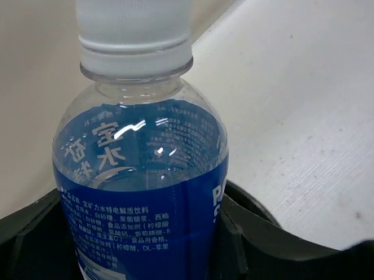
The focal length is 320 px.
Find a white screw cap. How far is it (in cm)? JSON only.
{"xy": [131, 1], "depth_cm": 8.0}
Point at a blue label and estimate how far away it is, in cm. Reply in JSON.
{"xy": [139, 197], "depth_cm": 8.4}
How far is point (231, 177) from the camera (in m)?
0.554
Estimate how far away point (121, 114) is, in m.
0.095
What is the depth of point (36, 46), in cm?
48.2
